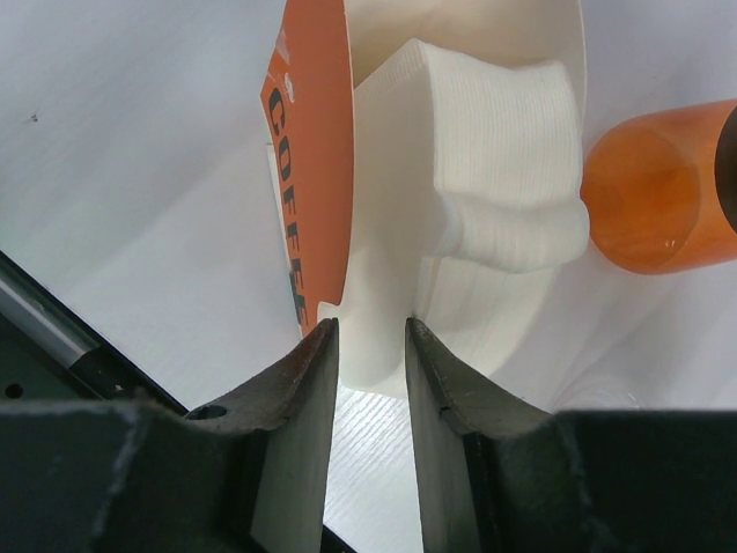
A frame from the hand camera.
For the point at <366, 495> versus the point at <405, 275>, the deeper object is the point at <366, 495>.
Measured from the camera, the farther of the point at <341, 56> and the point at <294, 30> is the point at <294, 30>.
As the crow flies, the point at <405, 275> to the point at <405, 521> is sixteen centimetres.
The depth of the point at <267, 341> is twenty-one centimetres.
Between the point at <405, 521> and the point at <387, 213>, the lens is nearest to the point at <387, 213>.
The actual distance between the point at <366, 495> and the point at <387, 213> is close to sixteen centimetres.
